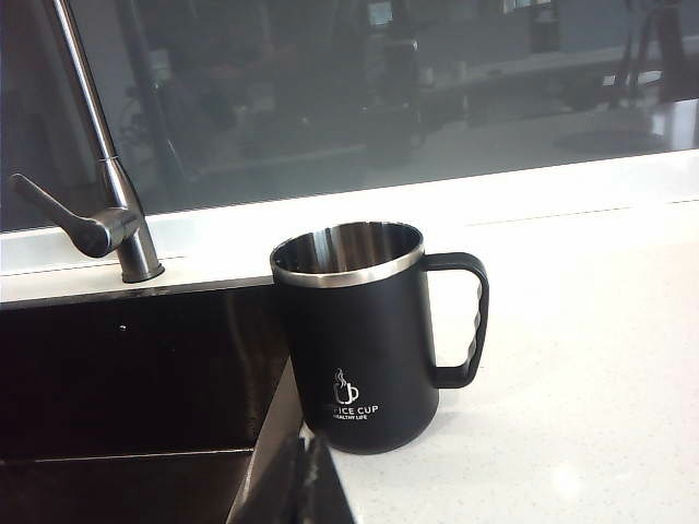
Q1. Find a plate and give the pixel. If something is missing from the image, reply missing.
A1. missing

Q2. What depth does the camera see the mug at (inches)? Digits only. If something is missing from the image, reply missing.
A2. 9.6

